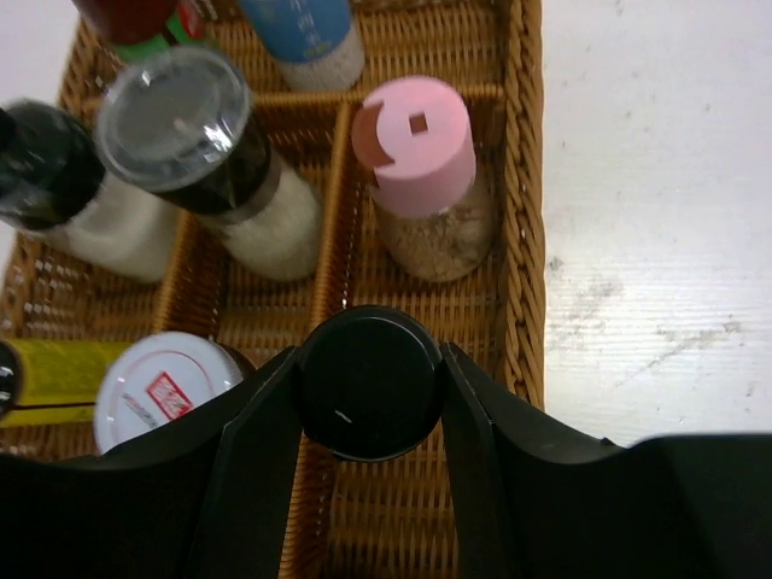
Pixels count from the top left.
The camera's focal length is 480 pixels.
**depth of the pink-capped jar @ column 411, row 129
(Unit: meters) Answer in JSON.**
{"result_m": 0.180}

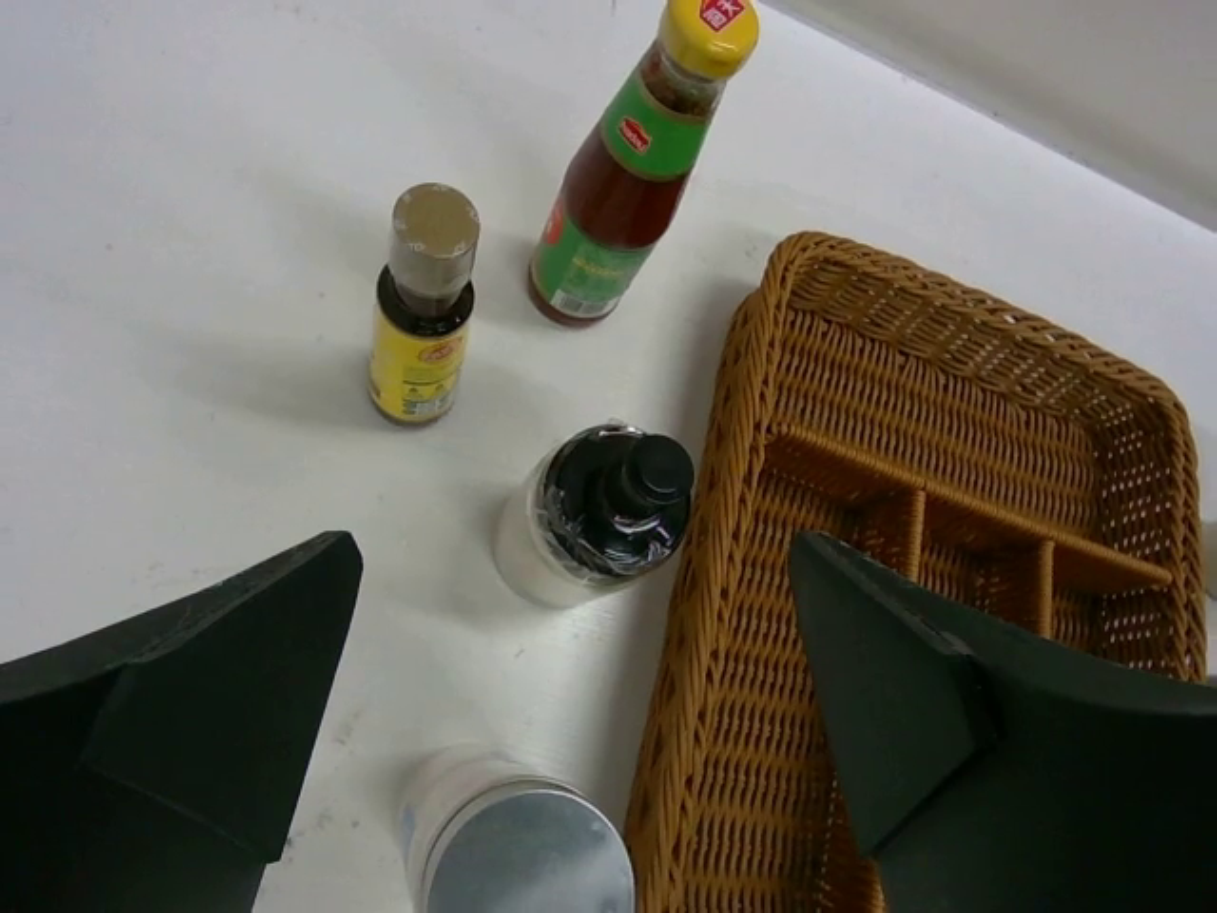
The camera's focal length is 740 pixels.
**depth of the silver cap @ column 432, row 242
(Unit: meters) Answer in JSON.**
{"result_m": 0.233}

